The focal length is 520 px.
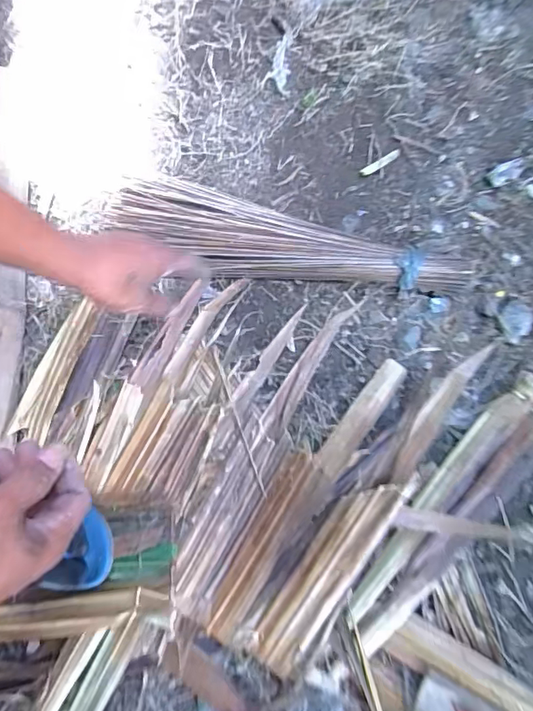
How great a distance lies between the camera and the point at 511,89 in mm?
864

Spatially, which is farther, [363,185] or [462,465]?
[363,185]

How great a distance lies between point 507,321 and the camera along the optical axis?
2.414ft

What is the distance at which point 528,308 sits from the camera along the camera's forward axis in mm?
742

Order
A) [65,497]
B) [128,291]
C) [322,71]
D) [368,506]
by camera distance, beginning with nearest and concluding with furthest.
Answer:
1. [65,497]
2. [128,291]
3. [368,506]
4. [322,71]

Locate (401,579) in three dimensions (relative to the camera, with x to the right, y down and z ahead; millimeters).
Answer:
(168, 278, 641)

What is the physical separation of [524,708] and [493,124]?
2.690 feet

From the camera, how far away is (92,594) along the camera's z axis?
0.64 metres

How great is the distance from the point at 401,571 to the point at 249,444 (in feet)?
0.81

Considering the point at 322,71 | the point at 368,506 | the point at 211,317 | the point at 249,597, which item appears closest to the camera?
the point at 368,506

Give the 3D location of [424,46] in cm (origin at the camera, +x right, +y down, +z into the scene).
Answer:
(28.0, -54.8, 91.5)

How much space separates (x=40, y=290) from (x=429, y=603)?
2.290 ft

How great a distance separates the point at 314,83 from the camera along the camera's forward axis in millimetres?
865

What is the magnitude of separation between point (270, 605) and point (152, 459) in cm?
23.3

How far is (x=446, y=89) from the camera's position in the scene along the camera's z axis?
87.6 cm

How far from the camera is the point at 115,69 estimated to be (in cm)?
93.2

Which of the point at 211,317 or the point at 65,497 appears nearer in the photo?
the point at 65,497

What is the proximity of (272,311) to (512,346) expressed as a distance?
344 mm

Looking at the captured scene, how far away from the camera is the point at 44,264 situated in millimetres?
392

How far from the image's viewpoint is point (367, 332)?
743 mm

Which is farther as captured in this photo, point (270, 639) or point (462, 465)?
point (462, 465)

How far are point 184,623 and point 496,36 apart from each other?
1.06m

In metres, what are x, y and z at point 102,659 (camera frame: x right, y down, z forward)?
(-0.197, 0.366, 0.622)
